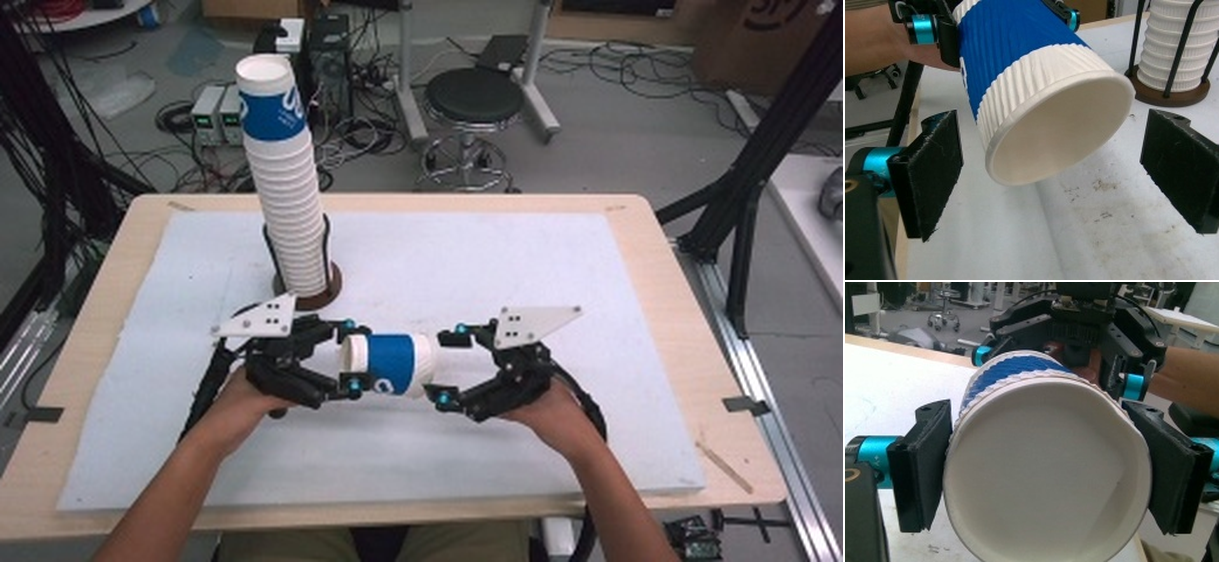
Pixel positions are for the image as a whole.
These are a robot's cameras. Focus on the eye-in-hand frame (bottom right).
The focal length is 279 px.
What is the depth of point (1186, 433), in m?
0.359
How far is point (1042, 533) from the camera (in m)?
0.086
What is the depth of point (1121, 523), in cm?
8.3
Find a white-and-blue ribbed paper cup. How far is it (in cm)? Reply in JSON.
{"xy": [1045, 469], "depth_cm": 8.1}
